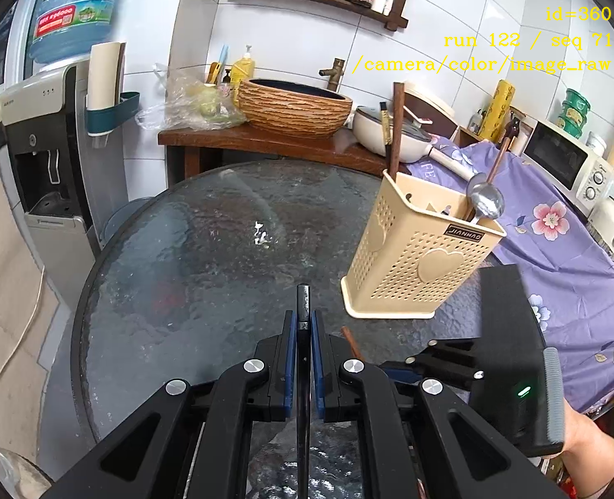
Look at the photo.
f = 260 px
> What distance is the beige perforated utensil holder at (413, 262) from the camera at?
Approximately 0.229 m
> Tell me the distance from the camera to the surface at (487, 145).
Approximately 0.891 m
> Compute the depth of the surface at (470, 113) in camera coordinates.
Approximately 1.021 m
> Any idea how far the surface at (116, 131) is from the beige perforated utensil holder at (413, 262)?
Approximately 0.858 m
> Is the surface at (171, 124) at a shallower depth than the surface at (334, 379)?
No
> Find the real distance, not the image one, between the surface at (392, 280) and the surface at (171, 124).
Approximately 0.709 m
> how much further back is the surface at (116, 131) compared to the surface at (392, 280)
Approximately 0.311 m
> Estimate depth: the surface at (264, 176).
Approximately 0.497 m
